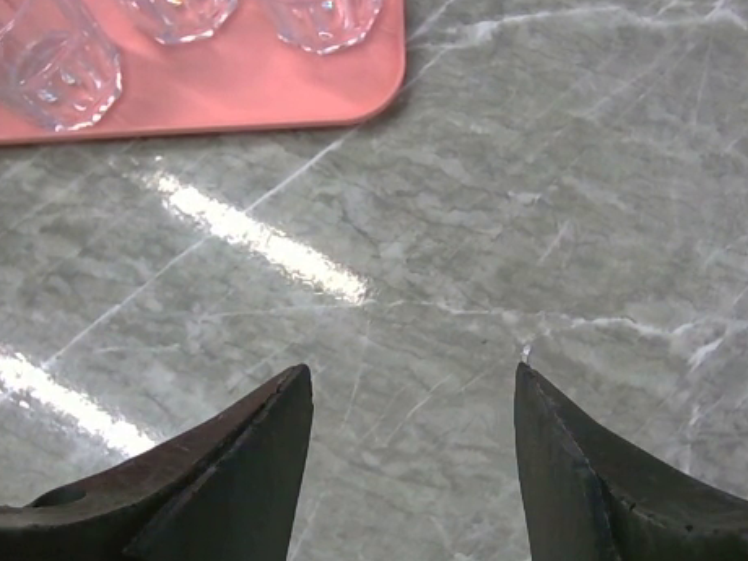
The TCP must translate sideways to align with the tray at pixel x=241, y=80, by 11 cm to the left.
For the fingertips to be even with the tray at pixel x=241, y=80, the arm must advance 25 cm.
